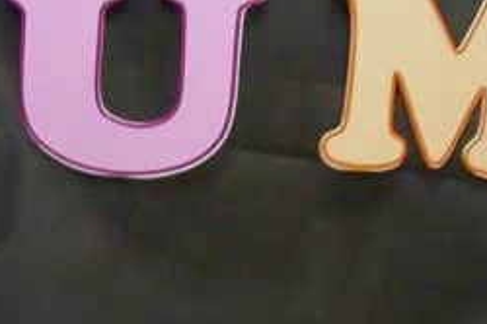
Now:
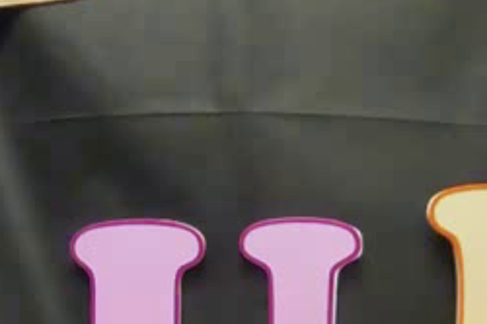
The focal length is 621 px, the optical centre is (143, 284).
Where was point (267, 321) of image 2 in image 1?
[180, 49]
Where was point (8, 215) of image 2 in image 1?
out of view
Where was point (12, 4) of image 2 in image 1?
out of view
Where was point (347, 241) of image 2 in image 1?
out of view
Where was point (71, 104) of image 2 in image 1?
out of view
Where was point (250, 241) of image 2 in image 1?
out of view
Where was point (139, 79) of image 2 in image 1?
out of view
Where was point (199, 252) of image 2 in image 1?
out of view
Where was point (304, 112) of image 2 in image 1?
out of view
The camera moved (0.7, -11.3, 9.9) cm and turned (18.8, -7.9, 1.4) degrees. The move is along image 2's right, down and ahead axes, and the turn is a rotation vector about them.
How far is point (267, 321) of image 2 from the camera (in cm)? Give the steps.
Match in image 1: (180, 49)
Lens distortion: too large to triangulate
Depth by eye ≈ 63.4 cm
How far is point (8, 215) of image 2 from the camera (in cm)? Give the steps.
Match in image 1: out of view, so can't triangulate
Depth by eye ≈ 69.2 cm
